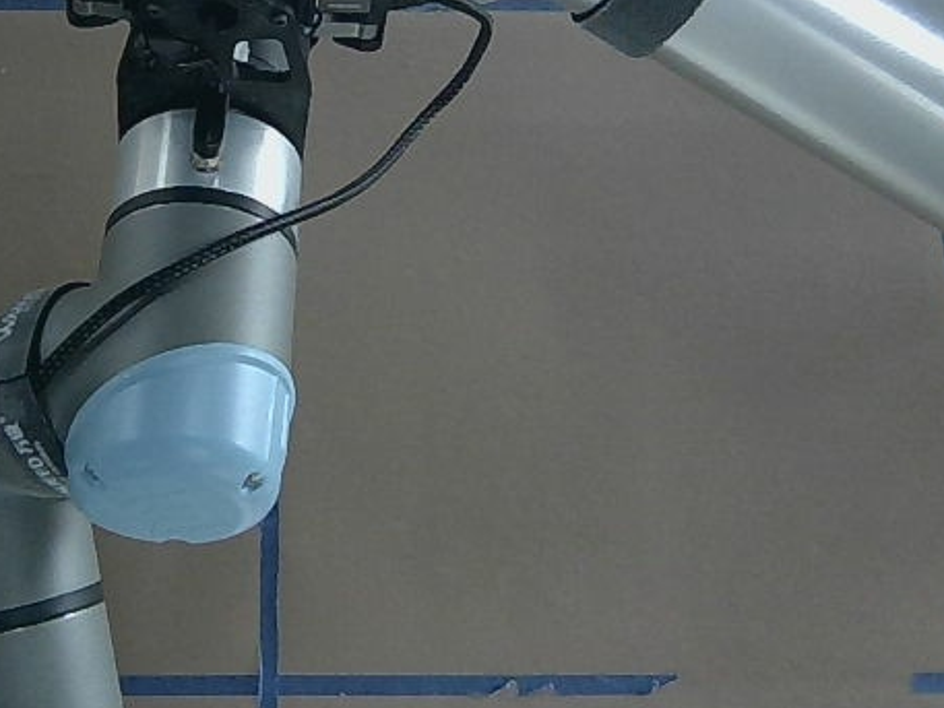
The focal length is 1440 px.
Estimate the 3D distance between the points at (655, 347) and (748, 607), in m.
0.15
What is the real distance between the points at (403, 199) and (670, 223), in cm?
15.8
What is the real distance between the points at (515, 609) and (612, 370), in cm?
14.5
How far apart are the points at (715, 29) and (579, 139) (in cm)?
47.0
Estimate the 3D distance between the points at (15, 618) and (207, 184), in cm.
17.3
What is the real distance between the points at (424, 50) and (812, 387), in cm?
29.9
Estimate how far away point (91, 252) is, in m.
0.84
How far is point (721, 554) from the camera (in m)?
0.79
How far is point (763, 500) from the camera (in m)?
0.79
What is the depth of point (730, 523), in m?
0.79
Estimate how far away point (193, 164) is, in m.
0.54
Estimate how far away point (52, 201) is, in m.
0.85
